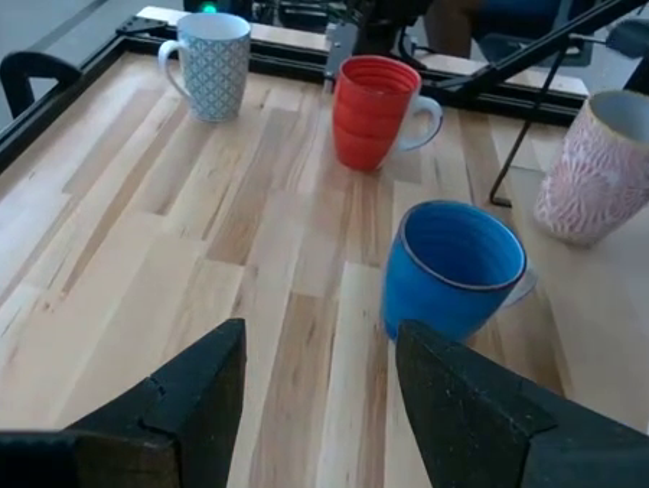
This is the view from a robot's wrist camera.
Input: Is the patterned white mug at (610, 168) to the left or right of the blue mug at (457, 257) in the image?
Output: right
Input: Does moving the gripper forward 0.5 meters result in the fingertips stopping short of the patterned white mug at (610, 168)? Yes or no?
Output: no
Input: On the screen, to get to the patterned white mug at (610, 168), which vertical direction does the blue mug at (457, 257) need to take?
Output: up
